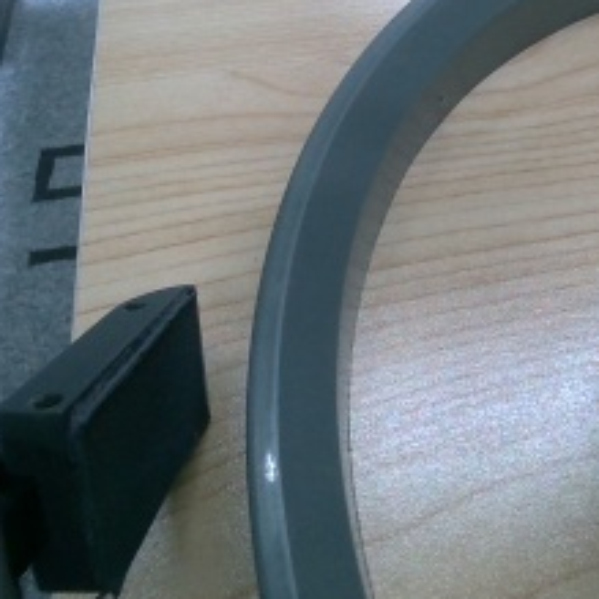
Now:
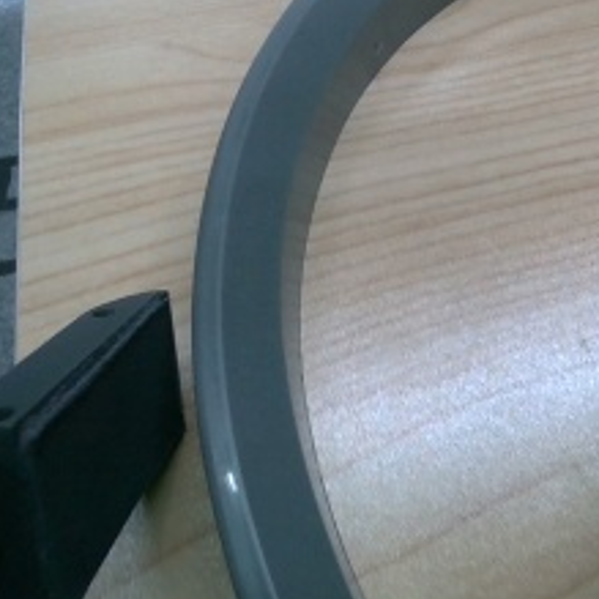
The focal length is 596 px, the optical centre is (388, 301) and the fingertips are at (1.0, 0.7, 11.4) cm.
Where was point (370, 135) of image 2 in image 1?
[435, 181]
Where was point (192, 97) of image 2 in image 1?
[257, 129]
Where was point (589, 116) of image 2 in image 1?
out of view
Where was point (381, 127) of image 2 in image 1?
[447, 173]
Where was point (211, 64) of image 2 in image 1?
[278, 97]
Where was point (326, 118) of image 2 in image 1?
[400, 149]
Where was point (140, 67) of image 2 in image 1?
[207, 95]
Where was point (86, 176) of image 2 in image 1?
[148, 201]
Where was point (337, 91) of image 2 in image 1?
[416, 120]
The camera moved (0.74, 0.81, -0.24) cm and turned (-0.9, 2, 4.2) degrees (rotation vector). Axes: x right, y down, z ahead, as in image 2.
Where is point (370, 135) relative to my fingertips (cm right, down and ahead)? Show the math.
Match in image 1: (435, 181)
Lens distortion: small
Corrected for the turn = (435, 181) rotated by (0.9, -2, -4.2) degrees = (405, 169)
Parallax in x = 405 - 370 = 35 px
Pixels from centre = 405 - 388 = 17 px
Depth = (focal length * move right - pixels from centre * move ahead) / parallax = (596 * 0.74 - 17 * (-0.24)) / 35 = (441.04 - (-4.08)) / 35 = 445.12 / 35 = 12.7 cm
Right of the camera = (x - centre x) * depth / focal length = (370 - 388) * 12.7 / 596 = -0.4 cm
Down from the camera = (y - centre y) * depth / focal length = (135 - 301) * 12.7 / 596 = -3.5 cm
From the fingertips = (right, down, depth) - fingertips = (-0.4, -3.5, 12.7) - (1.0, 0.7, 11.4) = (-1.4, -4.2, 1.3) cm
Between the fingers? no
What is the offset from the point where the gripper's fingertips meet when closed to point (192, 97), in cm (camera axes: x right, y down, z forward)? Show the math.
Match in image 1: (257, 129)
Lens distortion: small
Corrected for the turn = (257, 129) rotated by (0.9, -2, -4.2) degrees = (222, 128)
Parallax in y = 128 - 97 = 31 px
Pixels from centre = 128 - 301 = -173 px
Depth = (focal length * move down - pixels from centre * move ahead) / parallax = (596 * 0.81 - (-173) * (-0.24)) / 31 = (482.76 - 41.52) / 31 = 441.24 / 31 = 14.2 cm
Right of the camera = (x - centre x) * depth / focal length = (192 - 388) * 14.2 / 596 = -4.7 cm
Down from the camera = (y - centre y) * depth / focal length = (97 - 301) * 14.2 / 596 = -4.9 cm
From the fingertips = (right, down, depth) - fingertips = (-4.7, -4.9, 14.2) - (1.0, 0.7, 11.4) = (-5.7, -5.6, 2.8) cm
Between the fingers? no
